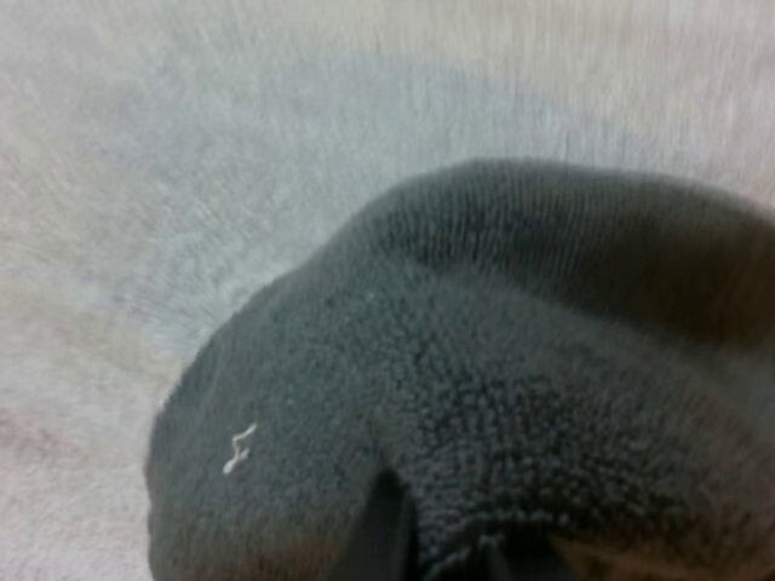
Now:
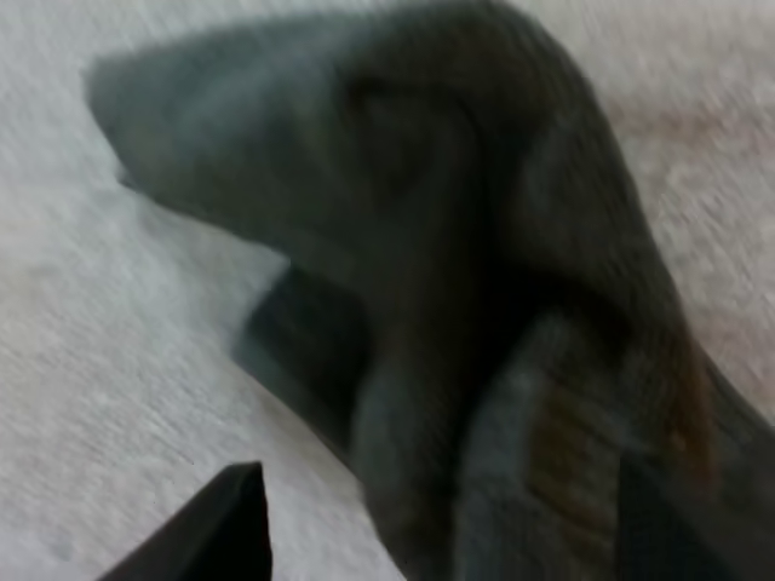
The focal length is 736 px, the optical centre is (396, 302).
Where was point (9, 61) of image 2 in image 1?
out of view
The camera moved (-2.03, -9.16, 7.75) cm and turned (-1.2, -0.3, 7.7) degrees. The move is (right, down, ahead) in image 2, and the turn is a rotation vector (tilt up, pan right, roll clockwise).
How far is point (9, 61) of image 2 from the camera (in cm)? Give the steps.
Same point in image 1: out of view, so can't triangulate
Depth ≈ 26.7 cm
